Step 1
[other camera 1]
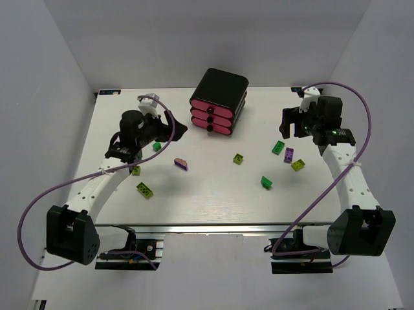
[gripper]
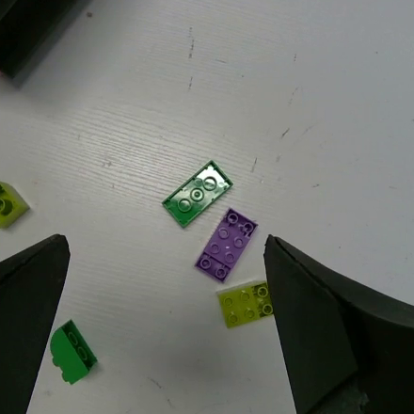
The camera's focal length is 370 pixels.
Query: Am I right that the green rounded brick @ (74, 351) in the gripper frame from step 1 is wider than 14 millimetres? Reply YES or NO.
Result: YES.
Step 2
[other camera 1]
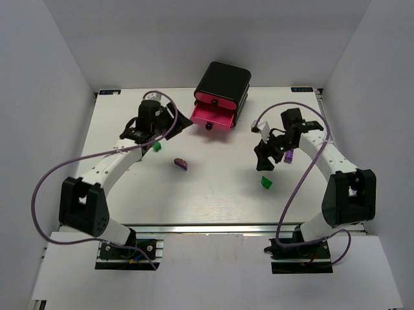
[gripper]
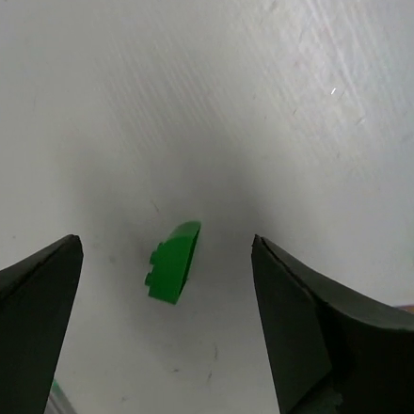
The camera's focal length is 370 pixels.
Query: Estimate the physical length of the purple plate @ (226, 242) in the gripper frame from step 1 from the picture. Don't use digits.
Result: Sixty-five millimetres.
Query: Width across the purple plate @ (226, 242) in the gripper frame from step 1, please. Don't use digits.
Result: Thirty-one millimetres.
